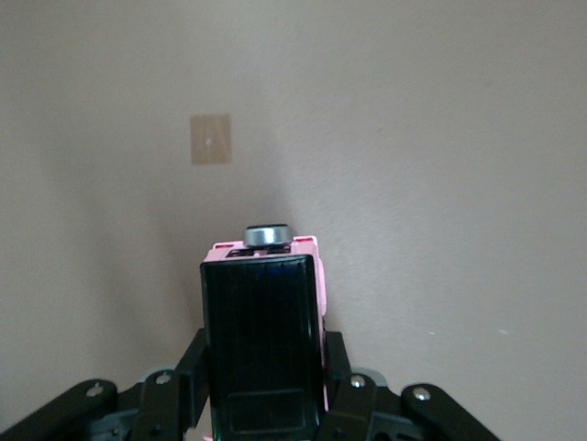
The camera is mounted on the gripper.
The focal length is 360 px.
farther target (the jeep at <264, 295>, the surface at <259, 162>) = surface at <259, 162>
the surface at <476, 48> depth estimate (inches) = 8
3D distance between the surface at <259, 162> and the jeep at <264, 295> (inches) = 4
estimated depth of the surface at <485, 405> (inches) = 8
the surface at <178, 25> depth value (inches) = 8
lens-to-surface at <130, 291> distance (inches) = 8
